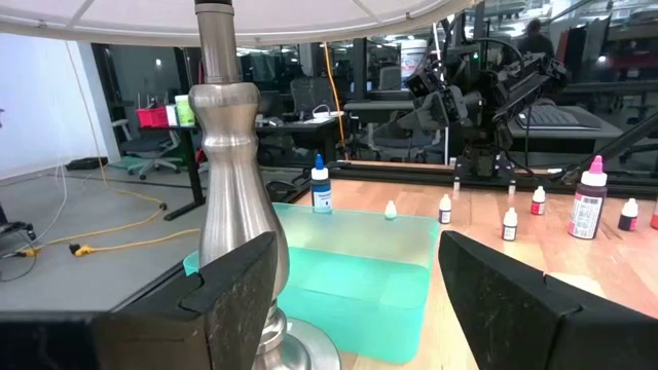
Prompt: How far into the scene is the surface at column 44, row 282, counting from the camera (m)?
Response: 1.97

Prompt: Does the surface at column 103, row 37 or the surface at column 120, row 289 sit farther from the camera?
Response: surface at column 120, row 289

Prompt: How far is the surface at column 121, row 273 from the surface at column 407, row 174 (m)?
Response: 1.99

Prompt: Tell me which of the surface at column 407, row 174 and the surface at column 121, row 273 sits nearer to the lens.
Response: surface at column 407, row 174

